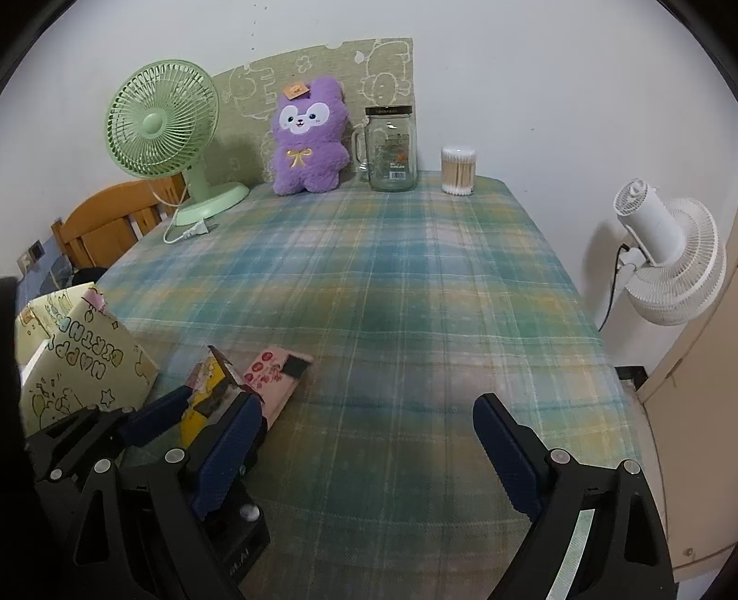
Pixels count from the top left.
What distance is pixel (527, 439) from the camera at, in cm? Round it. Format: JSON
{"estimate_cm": 7}
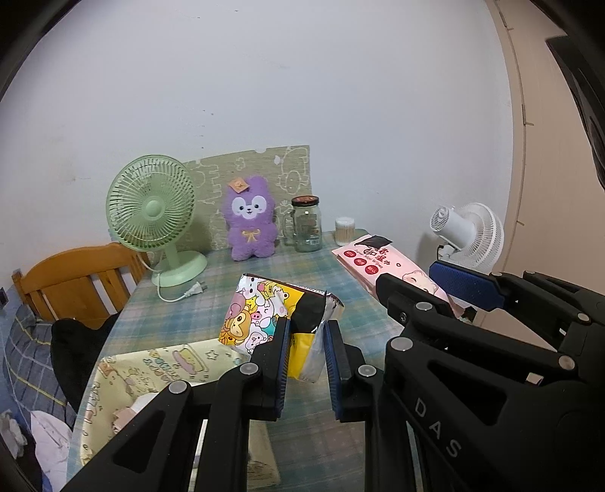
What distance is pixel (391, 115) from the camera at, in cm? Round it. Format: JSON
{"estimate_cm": 61}
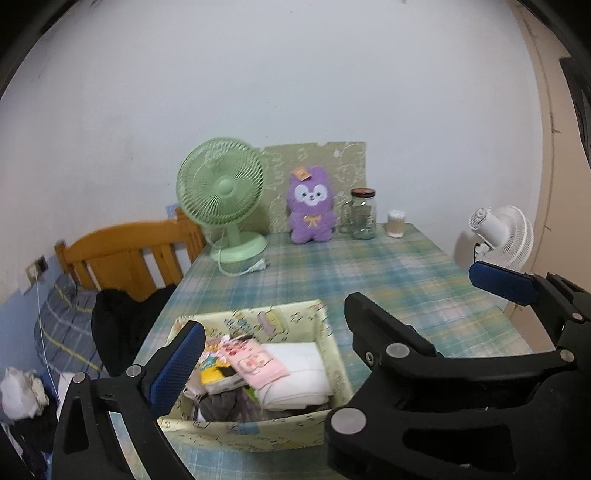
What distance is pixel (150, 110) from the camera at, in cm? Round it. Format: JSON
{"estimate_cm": 51}
